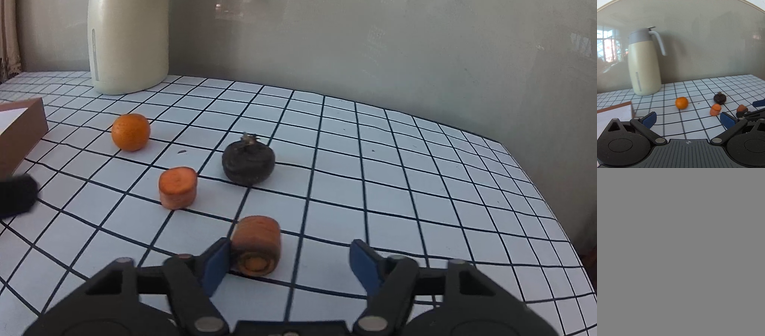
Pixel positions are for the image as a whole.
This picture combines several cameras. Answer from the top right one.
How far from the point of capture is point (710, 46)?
0.485 metres

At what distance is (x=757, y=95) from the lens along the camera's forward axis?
30.2cm

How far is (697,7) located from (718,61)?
0.343m

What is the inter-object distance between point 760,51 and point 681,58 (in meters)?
0.627

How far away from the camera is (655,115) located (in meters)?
0.129

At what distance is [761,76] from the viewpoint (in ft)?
1.975

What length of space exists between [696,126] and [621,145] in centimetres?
19.5

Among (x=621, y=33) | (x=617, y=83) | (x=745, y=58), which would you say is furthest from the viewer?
(x=745, y=58)

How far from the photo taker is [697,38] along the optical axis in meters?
0.465

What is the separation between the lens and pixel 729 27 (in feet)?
1.488

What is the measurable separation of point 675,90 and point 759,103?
323 millimetres

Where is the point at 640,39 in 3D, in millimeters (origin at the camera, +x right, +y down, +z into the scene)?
(-156, -170, 314)

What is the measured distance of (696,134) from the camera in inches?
7.55

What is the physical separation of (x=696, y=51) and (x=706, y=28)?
0.148 m

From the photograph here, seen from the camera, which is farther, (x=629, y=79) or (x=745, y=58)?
(x=745, y=58)

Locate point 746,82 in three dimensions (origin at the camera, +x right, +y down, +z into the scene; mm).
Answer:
(345, -14, 427)

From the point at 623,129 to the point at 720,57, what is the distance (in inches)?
22.18

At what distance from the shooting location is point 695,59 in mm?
502

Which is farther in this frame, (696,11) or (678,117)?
(696,11)

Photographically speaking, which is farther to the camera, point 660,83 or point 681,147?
point 660,83

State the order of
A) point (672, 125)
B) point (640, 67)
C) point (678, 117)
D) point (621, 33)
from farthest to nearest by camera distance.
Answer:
1. point (621, 33)
2. point (640, 67)
3. point (678, 117)
4. point (672, 125)

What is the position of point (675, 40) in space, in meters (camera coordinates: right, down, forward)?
(-0.030, -0.219, 0.456)

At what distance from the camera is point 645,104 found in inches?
12.80
